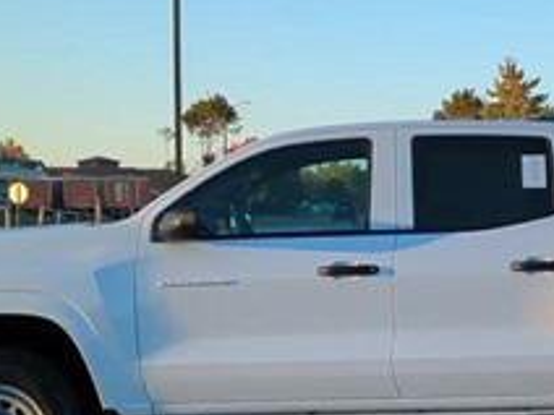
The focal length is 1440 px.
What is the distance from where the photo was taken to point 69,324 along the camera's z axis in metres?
7.19

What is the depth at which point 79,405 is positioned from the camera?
7345 millimetres

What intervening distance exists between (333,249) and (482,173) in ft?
2.81

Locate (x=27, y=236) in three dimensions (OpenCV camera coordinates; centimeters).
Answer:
(-123, 15, 733)

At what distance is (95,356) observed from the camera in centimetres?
722

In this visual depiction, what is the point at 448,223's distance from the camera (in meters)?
7.18

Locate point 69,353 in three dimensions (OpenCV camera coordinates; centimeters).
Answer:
(-105, 75, 744)

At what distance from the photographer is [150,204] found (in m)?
7.36

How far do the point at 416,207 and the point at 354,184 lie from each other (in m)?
0.34

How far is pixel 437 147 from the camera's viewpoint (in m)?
7.31

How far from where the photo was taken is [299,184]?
24.1 feet

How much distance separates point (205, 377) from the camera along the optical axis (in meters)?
7.17

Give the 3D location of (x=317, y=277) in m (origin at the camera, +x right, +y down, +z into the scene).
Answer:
(0.20, 0.35, 7.10)

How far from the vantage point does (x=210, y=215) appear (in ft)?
23.9

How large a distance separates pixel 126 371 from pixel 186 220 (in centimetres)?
81
